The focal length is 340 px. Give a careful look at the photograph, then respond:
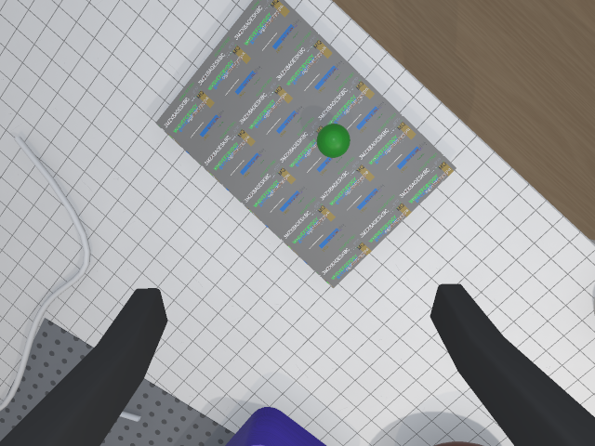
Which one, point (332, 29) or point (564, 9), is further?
point (564, 9)

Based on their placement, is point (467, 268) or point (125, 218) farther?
point (125, 218)

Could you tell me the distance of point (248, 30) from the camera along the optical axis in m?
0.30

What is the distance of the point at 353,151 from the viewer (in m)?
0.31

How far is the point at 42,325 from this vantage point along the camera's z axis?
388mm

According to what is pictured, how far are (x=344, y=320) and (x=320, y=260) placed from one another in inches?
2.95

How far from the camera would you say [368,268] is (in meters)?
0.35

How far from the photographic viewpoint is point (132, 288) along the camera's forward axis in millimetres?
372

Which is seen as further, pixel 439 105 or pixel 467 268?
pixel 467 268

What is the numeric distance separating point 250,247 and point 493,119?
3.057 feet

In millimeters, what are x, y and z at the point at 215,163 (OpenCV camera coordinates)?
(-79, -58, 326)

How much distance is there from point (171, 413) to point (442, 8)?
3.700ft

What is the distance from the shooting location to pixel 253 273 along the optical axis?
1.172 feet

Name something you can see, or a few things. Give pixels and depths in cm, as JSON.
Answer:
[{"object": "book", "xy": [276, 127], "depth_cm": 31.6}, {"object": "ball", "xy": [333, 140], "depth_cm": 28.4}]

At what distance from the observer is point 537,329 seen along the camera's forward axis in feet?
1.12

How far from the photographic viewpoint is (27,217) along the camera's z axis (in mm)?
370

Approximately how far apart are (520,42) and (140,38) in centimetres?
103.3

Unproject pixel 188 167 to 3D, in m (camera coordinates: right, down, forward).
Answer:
(-0.112, -0.056, 0.345)
